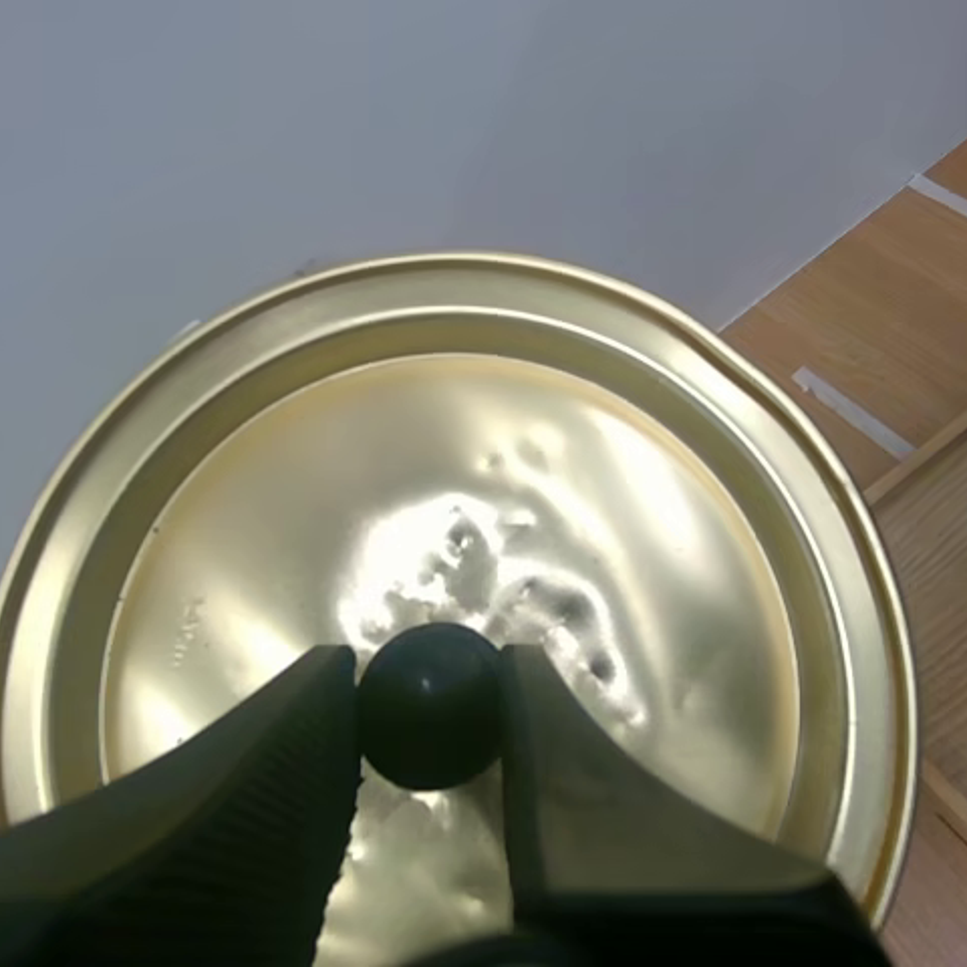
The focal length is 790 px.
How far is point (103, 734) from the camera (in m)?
0.153
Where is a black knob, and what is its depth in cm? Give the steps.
Position in the image: (428, 689)
Opposite edges: (430, 625), (430, 788)
Apparent span = 788 - 625 = 163 px
True span ~ 2.5 cm
Depth = focal length * true span / apparent span = 790 * 2.5 / 163 = 12.1 cm
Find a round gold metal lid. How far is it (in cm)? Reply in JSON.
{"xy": [504, 444], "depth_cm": 16.3}
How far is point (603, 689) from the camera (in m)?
0.150
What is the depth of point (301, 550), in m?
0.160
